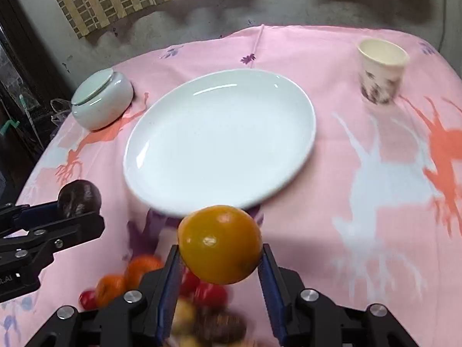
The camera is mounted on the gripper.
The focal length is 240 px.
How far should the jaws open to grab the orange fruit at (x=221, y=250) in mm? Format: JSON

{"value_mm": 38}

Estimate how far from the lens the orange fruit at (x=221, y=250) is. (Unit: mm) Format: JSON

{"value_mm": 98}

